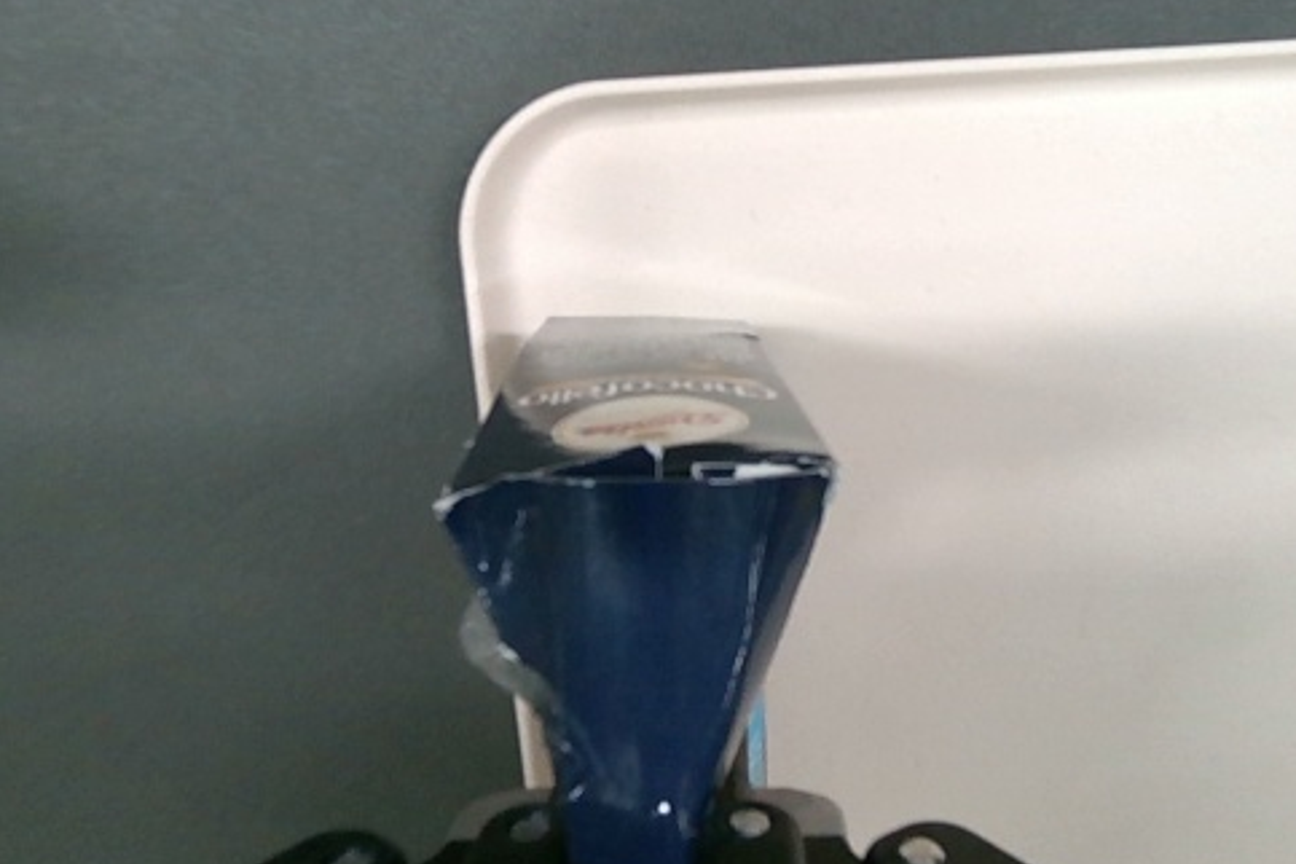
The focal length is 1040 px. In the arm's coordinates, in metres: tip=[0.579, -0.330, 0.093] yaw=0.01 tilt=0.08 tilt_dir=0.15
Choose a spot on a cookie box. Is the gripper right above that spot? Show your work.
Cookie box: at (639, 546)
Spot straight below the gripper: (652, 571)
Offset right in the picture ≈ -0.001 m
Offset up in the picture ≈ 0.045 m
Picture right, in the arm's axes = (cos(yaw), sin(yaw)) = (cos(0.01), sin(0.01)) = (1.000, 0.010)
Picture up, in the arm's axes = (-sin(yaw), cos(yaw)) = (-0.010, 1.000)
Move = offset right × picture right + offset up × picture up = -0.001 × (1.000, 0.010) + 0.045 × (-0.010, 1.000) = (-0.001, 0.045) m
Goal = tip + move = (0.579, -0.330) + (-0.001, 0.045) = (0.578, -0.285) m
Distance to move = √((-0.001)² + 0.045²) = 0.045 m
Lined up (within 0.02 m)? 0.045 ≥ 0.02, so no
